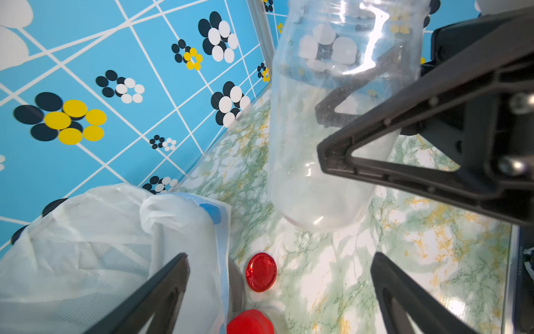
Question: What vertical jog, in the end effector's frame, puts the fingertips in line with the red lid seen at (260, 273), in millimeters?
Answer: 286 mm down

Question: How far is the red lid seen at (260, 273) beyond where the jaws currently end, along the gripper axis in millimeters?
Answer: 179 mm

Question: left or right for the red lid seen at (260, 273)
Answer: left

